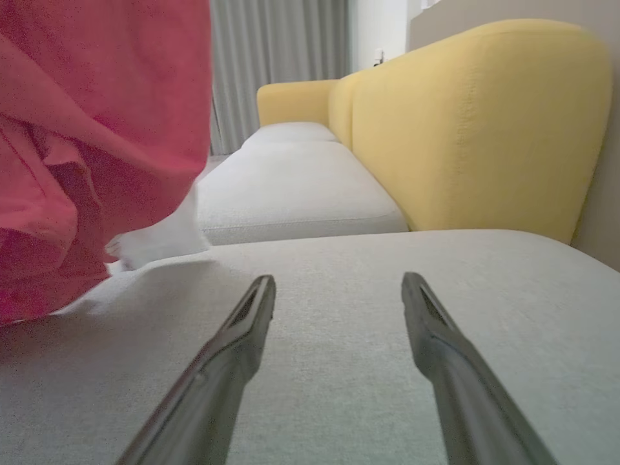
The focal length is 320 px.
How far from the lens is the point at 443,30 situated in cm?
126.1

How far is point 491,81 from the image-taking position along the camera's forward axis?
0.518 m

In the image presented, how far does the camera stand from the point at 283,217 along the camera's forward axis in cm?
67.3

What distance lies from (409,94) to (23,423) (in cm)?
83.1

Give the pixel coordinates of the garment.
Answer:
[42,162]

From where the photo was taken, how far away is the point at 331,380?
0.721ft

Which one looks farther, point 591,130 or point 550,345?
point 591,130

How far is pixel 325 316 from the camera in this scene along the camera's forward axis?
282 mm

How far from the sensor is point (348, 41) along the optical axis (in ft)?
11.091

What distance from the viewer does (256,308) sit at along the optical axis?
94 millimetres

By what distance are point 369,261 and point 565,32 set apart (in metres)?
0.521

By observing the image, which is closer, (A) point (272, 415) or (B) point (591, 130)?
(A) point (272, 415)

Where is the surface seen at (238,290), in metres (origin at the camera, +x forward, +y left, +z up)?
(0.332, 0.074, -0.060)

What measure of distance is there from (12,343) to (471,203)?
2.180 ft

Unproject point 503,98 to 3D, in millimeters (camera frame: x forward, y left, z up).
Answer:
(518, -321, 223)

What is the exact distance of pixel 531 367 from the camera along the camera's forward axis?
8.58 inches

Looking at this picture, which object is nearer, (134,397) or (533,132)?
(134,397)

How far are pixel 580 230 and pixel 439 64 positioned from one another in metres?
0.448
